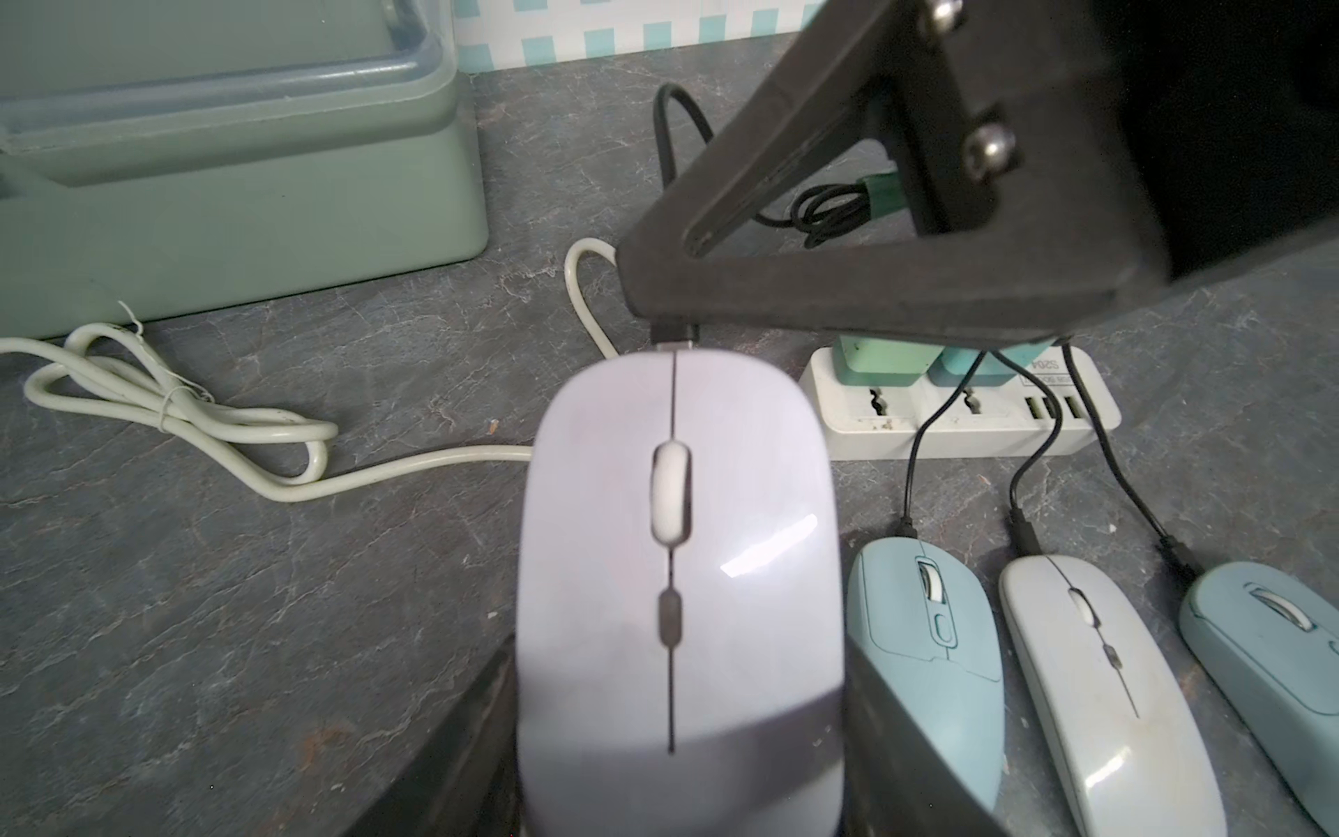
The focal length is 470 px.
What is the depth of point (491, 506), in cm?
23.1
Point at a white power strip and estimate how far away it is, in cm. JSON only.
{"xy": [997, 423], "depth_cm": 23.5}
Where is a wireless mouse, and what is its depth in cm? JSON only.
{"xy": [1118, 722], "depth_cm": 18.1}
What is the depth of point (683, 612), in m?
0.076
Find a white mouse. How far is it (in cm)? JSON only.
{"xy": [681, 629], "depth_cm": 7.6}
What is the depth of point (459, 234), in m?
0.270
